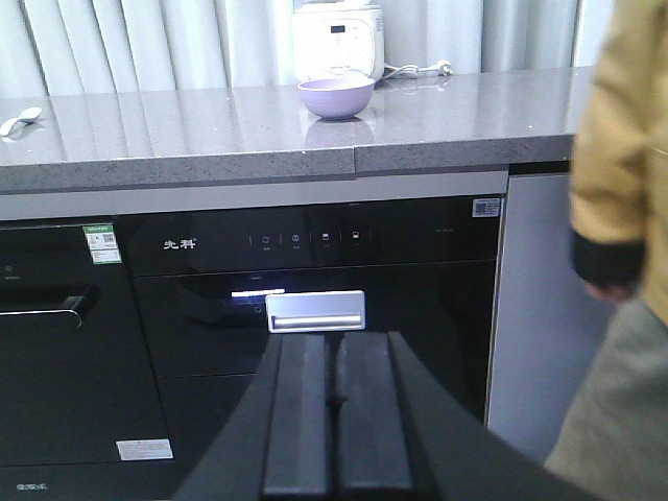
foreground pick, point (128, 190) vs the yellow jacket at pixel (626, 157): The yellow jacket at pixel (626, 157)
point (383, 319) vs point (245, 73) nearer camera: Point (383, 319)
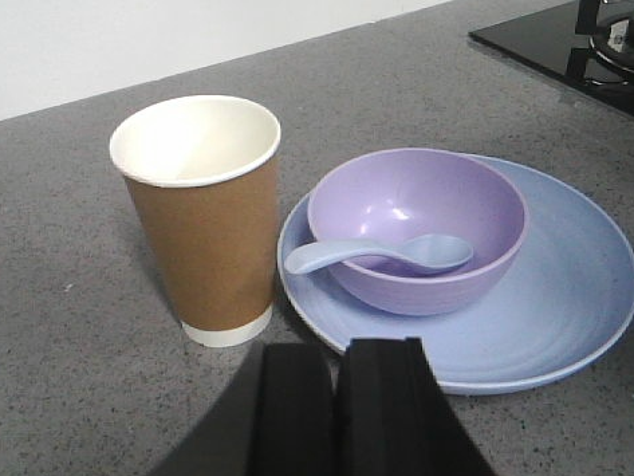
foreground pick, the brown paper cup at pixel (204, 221) vs point (71, 89): The brown paper cup at pixel (204, 221)
point (31, 200) vs the pale blue plate at pixel (563, 307) nearer camera: The pale blue plate at pixel (563, 307)
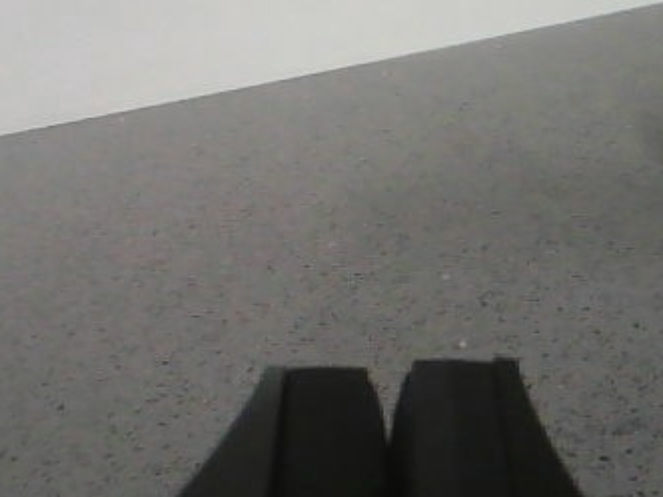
foreground pick, point (330, 32) vs the countertop at pixel (74, 346): The countertop at pixel (74, 346)
point (324, 188) vs point (634, 216) nearer camera: Point (634, 216)
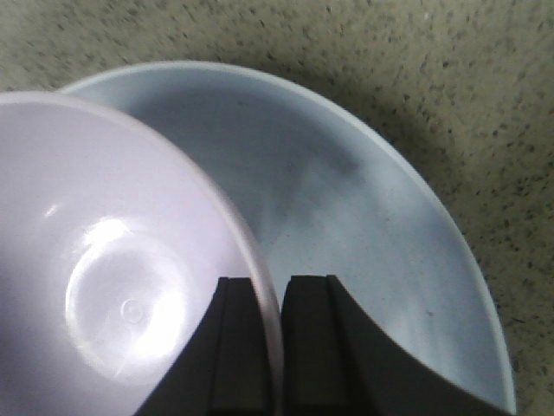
foreground pick, point (215, 224) vs the plate at pixel (372, 217): Point (215, 224)
